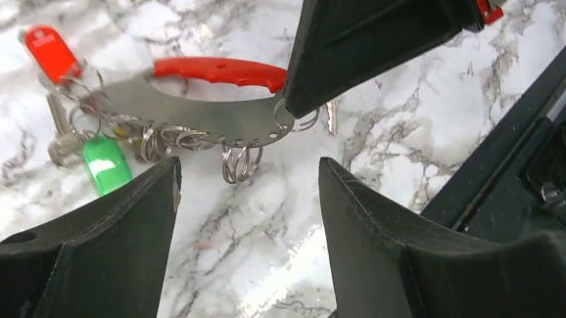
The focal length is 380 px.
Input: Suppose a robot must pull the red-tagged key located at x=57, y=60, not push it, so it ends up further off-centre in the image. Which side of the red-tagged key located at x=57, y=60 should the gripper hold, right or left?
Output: left
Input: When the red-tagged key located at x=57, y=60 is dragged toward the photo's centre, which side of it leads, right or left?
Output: right
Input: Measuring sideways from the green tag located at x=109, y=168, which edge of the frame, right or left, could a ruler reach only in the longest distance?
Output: right
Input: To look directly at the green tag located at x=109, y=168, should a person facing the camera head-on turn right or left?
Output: right
